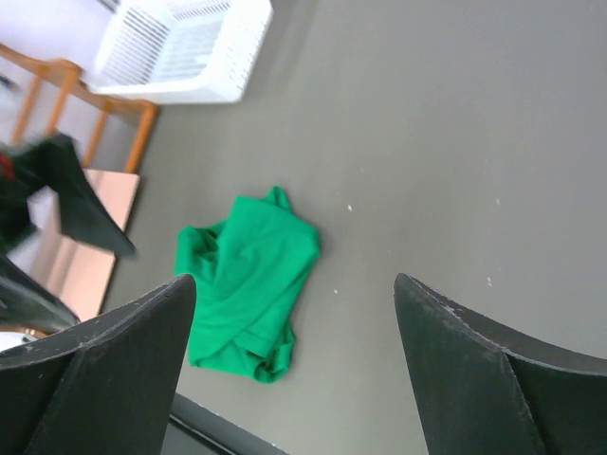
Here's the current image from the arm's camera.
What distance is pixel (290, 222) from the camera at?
47.8 centimeters.
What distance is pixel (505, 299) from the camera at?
36.2 centimeters.
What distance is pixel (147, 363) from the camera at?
10.0 centimeters.
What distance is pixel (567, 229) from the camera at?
35.2 centimeters.
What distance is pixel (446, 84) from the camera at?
45.7 centimeters.
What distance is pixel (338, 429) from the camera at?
40.5 centimeters.
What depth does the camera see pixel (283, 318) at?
45.5 centimeters.
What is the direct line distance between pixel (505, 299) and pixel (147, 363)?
35.7 centimeters.
